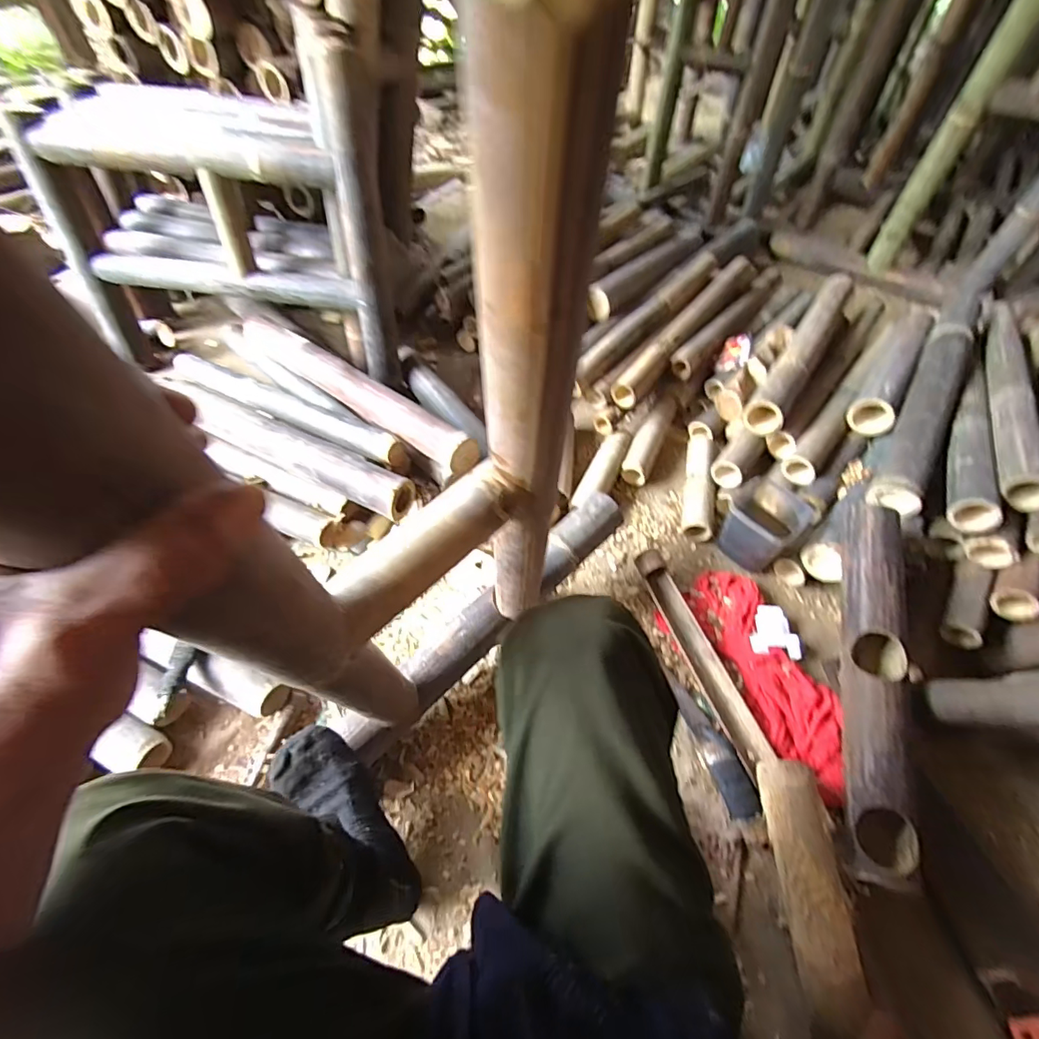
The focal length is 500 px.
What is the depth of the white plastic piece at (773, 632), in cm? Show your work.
Opposite edges: (765, 603), (765, 654)
True span: about 8.4 cm
Span in the image = 654 - 603 = 51 px
Distance from the camera = focal length * true span / span in the image = 500 * 8.4 / 51 = 82.4 cm
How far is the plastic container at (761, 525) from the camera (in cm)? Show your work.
Opposite edges: (792, 489), (733, 563)
True span: about 16.7 cm
Span in the image = sqrt((792 - 733)^2 + (563 - 489)^2) = 95 px
Distance from the camera = focal length * true span / span in the image = 500 * 16.7 / 95 = 87.9 cm
